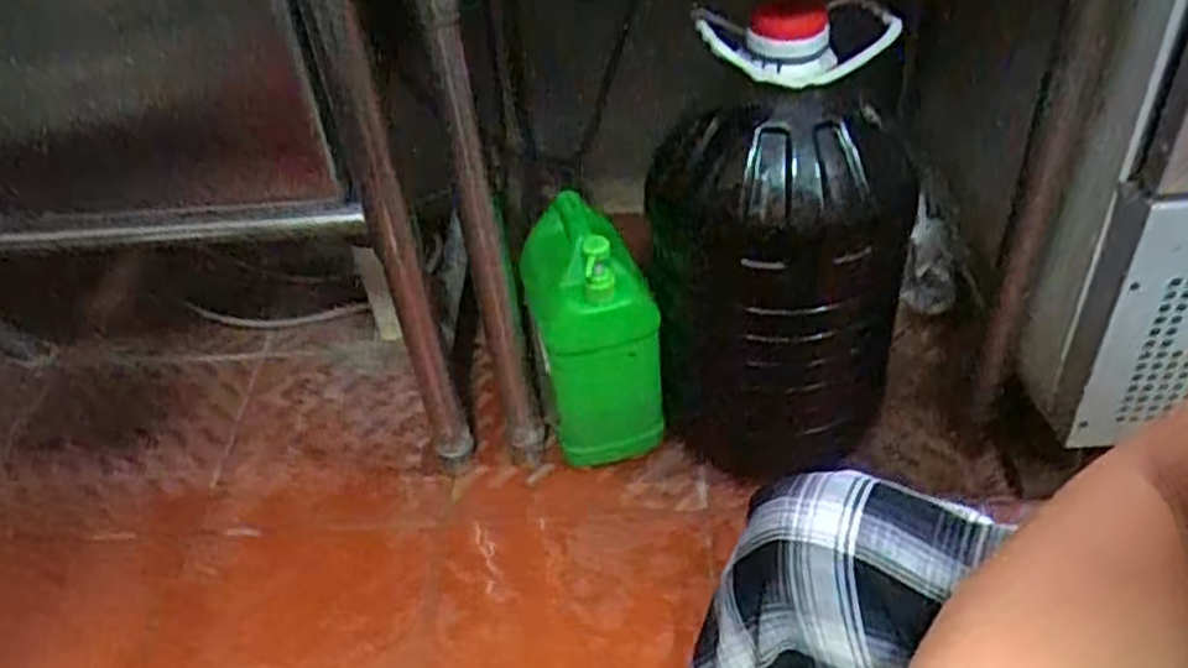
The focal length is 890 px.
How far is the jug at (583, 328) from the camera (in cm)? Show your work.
Edge pixels: (565, 190), (628, 459)
Real span ≈ 29.8 cm
Span in the image = sqrt((628 - 565)^2 + (459 - 190)^2) = 276 px
Depth = focal length * real span / span in the image = 890 * 29.8 / 276 = 96.1 cm
